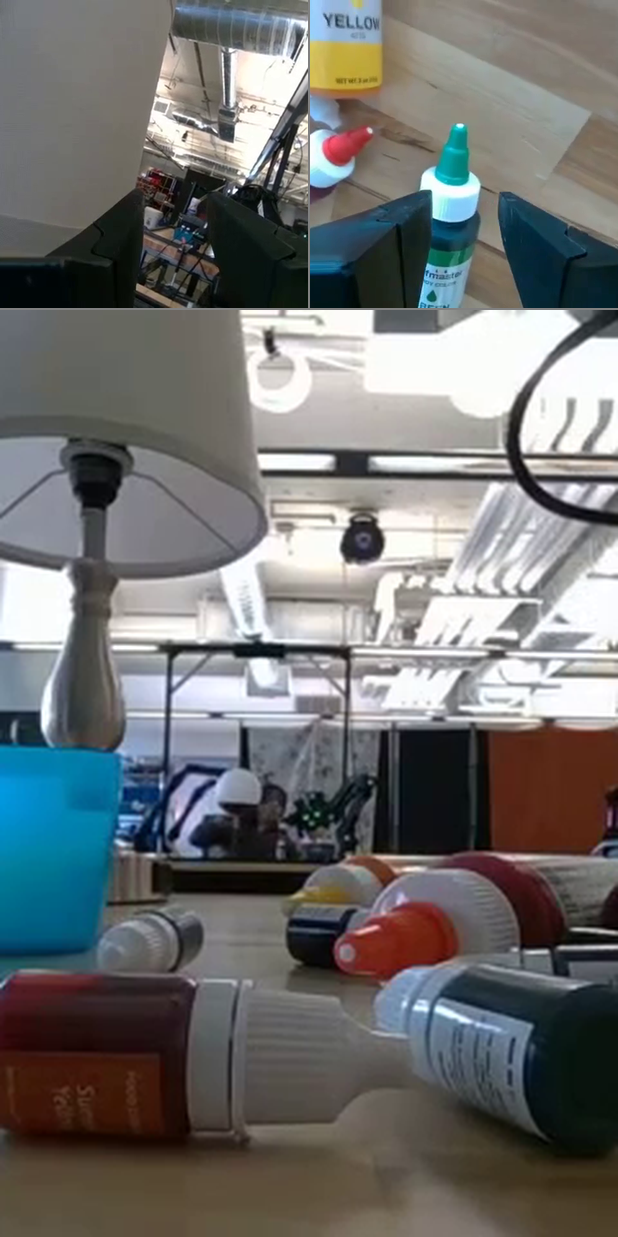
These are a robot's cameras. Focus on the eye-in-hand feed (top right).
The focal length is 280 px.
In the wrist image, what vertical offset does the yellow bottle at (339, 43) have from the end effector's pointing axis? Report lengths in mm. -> 58mm up
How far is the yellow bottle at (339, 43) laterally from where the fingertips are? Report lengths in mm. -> 50mm left
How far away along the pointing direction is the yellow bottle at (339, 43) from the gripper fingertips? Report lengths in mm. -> 16mm
